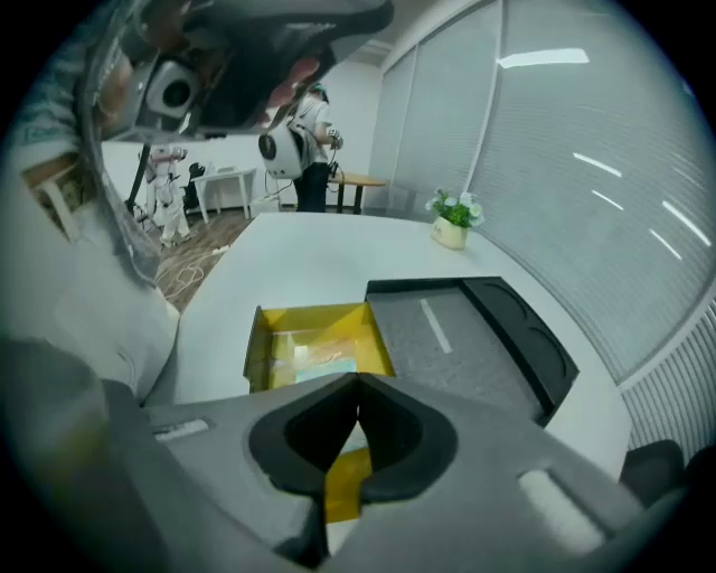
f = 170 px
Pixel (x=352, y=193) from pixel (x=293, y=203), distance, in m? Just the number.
1.05

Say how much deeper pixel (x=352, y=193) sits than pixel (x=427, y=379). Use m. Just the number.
2.59

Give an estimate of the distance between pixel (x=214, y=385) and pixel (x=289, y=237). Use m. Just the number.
0.35

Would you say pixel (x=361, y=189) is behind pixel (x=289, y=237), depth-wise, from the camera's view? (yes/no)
yes

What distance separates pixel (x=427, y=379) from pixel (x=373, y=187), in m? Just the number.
2.78

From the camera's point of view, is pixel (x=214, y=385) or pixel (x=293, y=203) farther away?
pixel (x=293, y=203)

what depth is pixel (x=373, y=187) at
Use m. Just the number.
2.37

